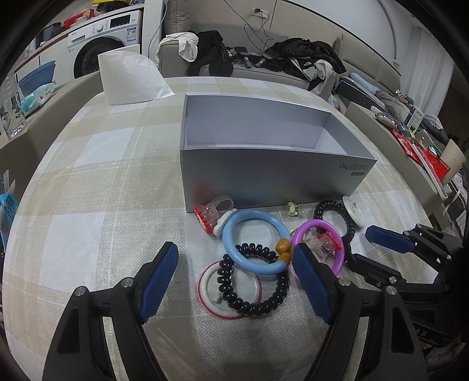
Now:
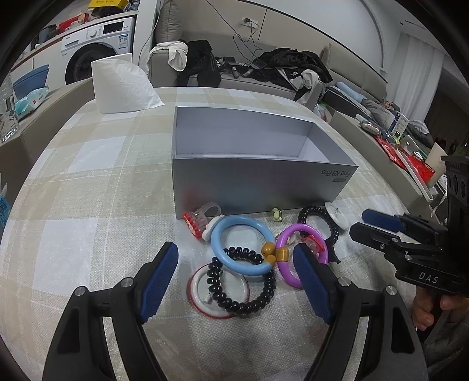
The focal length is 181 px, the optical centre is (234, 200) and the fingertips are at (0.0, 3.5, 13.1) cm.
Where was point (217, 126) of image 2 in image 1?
[229, 114]
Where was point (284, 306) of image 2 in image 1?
[296, 306]
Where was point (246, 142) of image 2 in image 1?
[260, 132]
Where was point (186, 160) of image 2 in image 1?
[196, 151]
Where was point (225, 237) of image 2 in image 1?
[238, 232]
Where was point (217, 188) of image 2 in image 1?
[229, 180]
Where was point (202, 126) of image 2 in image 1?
[214, 115]
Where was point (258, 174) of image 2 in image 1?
[273, 165]
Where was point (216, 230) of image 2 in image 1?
[228, 225]
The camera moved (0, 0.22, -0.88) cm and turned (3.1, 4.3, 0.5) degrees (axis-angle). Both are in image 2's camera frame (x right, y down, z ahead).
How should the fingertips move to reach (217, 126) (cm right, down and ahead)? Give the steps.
Match in image 1: (229, 114)
Lens distortion: small
Corrected for the turn = (229, 114) rotated by (-3.1, -4.3, -0.5) degrees = (215, 125)
Shift in x = 215 - 217 = -2 px, too small to triangulate
Estimated depth ≈ 19.5 cm
Right of the camera ≈ -2.0 cm
Down from the camera ≈ -8.5 cm
From the fingertips = (right, down, depth) - fingertips = (-2.0, -8.5, 19.5) - (0.0, 3.5, 13.1) = (-2.0, -12.0, 6.4) cm
Between the fingers? no
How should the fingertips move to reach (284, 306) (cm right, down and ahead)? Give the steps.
Match in image 1: (296, 306)
Lens distortion: too large to triangulate
Estimated depth ≈ 11.6 cm
Right of the camera ≈ 3.8 cm
Down from the camera ≈ 8.0 cm
From the fingertips = (right, down, depth) - fingertips = (3.8, 8.0, 11.6) - (0.0, 3.5, 13.1) = (3.8, 4.5, -1.5) cm
Between the fingers? no
